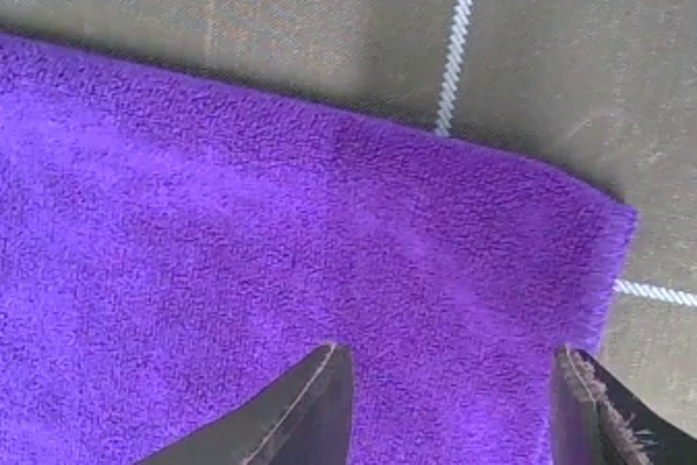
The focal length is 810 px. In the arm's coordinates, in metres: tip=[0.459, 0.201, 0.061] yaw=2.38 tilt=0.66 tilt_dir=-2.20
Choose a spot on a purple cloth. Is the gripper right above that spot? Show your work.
Purple cloth: pixel (67, 251)
Spot straight below the gripper: (468, 309)
Offset right in the picture ≈ -0.099 m
Offset up in the picture ≈ 0.011 m
Picture right, in the arm's axes = (cos(yaw), sin(yaw)) = (cos(2.38), sin(2.38)) = (-0.724, 0.690)
Picture up, in the arm's axes = (-sin(yaw), cos(yaw)) = (-0.690, -0.724)
Move = offset right × picture right + offset up × picture up = -0.099 × (-0.724, 0.690) + 0.011 × (-0.690, -0.724) = (0.064, -0.076) m
Target = tip + move = (0.459, 0.201) + (0.064, -0.076) = (0.523, 0.125) m
Distance to move = √(0.064² + (-0.076)²) = 0.099 m
Lined up (within 0.02 m)? 0.099 ≥ 0.02, so no
